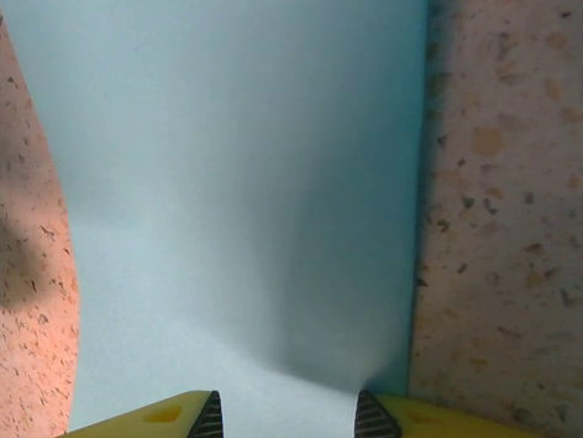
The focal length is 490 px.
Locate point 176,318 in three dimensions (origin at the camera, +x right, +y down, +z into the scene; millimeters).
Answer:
(-29, 25, 119)

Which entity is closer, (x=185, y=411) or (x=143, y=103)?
(x=185, y=411)

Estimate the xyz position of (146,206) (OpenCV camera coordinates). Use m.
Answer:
(-0.034, -0.003, 0.113)

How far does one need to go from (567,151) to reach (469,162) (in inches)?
0.48

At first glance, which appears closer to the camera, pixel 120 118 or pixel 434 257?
pixel 434 257

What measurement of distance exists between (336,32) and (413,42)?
1.2cm

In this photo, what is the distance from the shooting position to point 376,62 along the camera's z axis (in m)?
0.073

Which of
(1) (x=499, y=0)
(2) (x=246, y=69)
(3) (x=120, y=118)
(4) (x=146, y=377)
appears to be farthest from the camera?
(4) (x=146, y=377)

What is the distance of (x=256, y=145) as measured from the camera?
91mm

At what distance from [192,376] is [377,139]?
0.260ft

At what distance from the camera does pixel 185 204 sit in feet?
0.346

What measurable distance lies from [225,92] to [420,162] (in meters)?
0.040

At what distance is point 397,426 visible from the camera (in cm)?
7.2

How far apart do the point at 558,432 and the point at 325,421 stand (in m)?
0.045

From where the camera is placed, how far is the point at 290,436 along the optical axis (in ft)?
0.351

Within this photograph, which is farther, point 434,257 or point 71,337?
point 71,337

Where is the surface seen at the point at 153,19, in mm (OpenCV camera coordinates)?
(-27, -39, 96)

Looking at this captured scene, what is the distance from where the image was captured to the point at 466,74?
0.218 feet

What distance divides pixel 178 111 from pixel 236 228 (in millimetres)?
26

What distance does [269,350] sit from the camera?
0.103 meters

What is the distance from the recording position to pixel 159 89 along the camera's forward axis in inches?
3.95

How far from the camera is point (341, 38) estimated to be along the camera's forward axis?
0.246ft

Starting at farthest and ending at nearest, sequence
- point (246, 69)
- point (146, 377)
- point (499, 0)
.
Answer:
point (146, 377) > point (246, 69) > point (499, 0)
